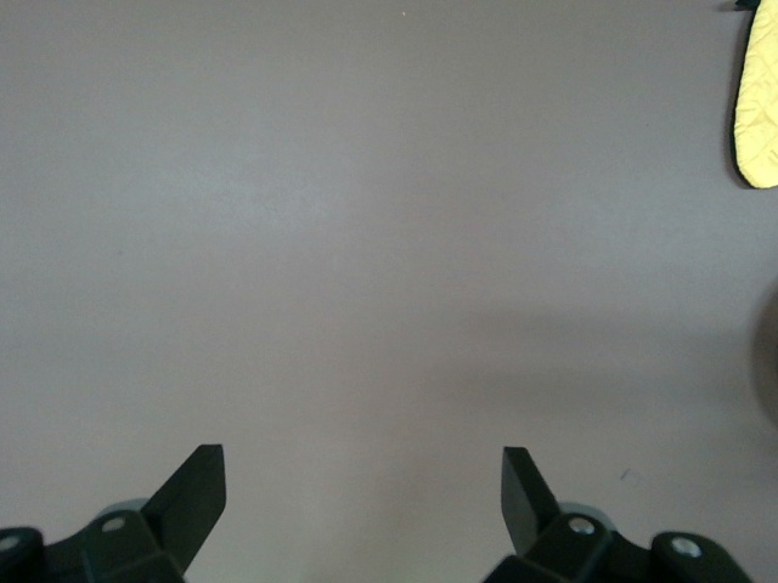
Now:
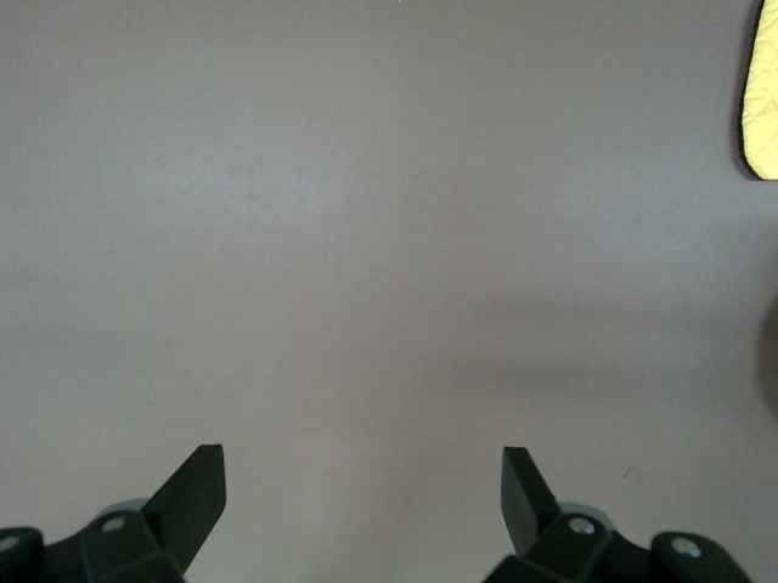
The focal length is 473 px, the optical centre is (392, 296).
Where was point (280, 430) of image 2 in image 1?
[283, 430]
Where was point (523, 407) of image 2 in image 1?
[522, 408]
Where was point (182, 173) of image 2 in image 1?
[192, 176]
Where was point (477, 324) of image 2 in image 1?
[477, 327]
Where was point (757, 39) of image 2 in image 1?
[748, 53]
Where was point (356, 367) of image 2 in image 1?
[359, 368]
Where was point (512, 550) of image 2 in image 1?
on the gripper
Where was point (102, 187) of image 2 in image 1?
[113, 190]
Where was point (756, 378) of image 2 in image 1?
[751, 381]
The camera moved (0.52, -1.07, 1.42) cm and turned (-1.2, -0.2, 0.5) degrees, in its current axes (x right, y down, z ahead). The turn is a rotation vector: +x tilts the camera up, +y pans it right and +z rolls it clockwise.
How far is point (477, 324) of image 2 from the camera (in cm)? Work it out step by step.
Same point in image 1: (477, 327)
Lens distortion: small
Corrected for the turn = (477, 327) rotated by (1.2, 0.2, -0.5) degrees = (479, 316)
Shift in y = 316 - 324 = -8 px, too small to triangulate
Depth ~ 62.0 cm
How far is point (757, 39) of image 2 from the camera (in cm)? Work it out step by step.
Same point in image 1: (748, 53)
Lens distortion: small
Corrected for the turn = (748, 53) rotated by (1.2, 0.2, -0.5) degrees = (752, 37)
Shift in x = 752 - 757 = -5 px, too small to triangulate
Depth ~ 55.9 cm
